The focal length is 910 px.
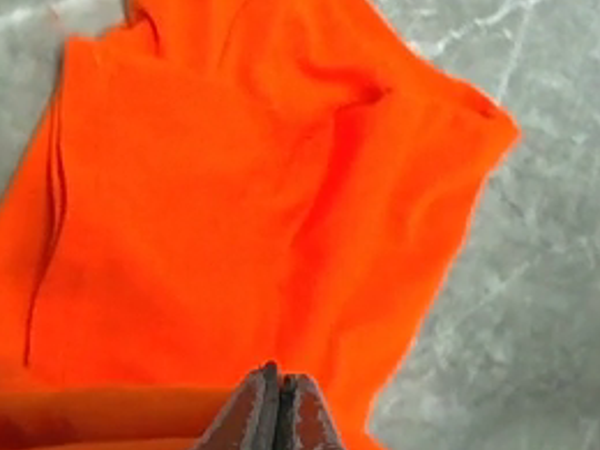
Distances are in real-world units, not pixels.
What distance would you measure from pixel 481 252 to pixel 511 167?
56 millimetres

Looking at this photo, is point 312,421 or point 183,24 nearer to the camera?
point 312,421

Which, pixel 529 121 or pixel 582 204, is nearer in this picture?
pixel 529 121

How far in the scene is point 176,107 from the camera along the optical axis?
0.326 metres

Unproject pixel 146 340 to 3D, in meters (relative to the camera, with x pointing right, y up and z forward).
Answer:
(-0.055, -0.042, 0.324)

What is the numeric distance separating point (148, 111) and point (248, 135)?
4.6 cm

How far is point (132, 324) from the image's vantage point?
0.320 metres

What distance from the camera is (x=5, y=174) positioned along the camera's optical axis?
0.300 m

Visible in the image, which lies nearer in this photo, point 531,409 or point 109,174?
point 109,174

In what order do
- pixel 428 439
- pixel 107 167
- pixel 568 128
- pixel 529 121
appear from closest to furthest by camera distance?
pixel 107 167 < pixel 428 439 < pixel 529 121 < pixel 568 128

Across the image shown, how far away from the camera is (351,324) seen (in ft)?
1.277

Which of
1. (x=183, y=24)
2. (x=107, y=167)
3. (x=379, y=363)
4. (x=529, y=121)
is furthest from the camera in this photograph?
(x=529, y=121)

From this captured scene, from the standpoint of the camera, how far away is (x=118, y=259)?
315mm

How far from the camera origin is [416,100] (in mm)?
417

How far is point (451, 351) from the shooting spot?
1.593 feet

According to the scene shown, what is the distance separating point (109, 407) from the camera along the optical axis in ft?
0.870

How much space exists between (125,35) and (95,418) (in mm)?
133

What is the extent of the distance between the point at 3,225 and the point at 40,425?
0.068 metres

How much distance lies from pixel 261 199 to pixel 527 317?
0.807 feet

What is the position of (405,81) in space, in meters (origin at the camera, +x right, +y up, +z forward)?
(0.049, 0.066, 0.423)

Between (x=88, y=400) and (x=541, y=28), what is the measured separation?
1.247 feet

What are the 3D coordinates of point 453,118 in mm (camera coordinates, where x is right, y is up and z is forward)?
(73, 50, 434)

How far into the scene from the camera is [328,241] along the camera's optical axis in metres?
0.381
